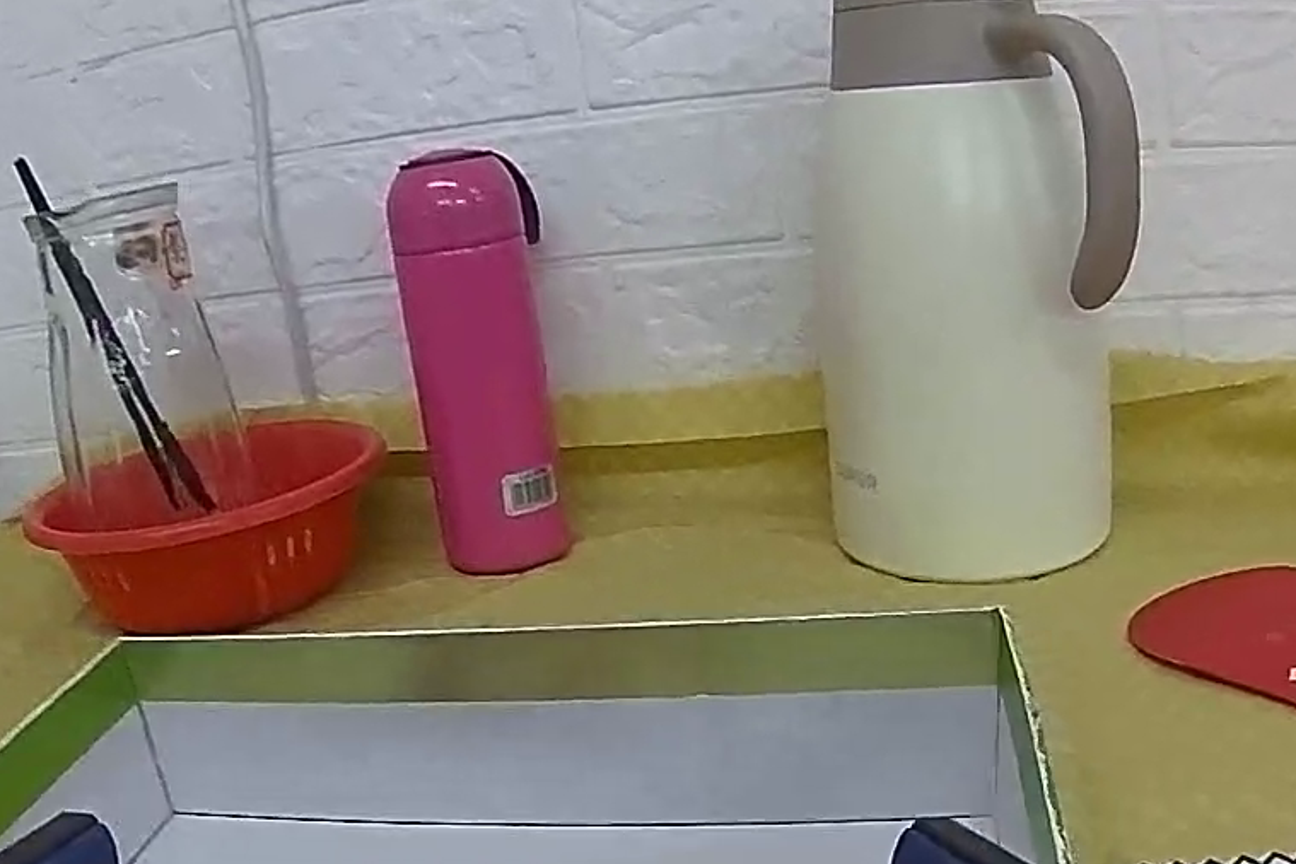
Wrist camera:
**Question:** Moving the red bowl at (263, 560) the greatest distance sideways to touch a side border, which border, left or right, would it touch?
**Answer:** right

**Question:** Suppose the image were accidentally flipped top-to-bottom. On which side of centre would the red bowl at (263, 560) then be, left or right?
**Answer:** left

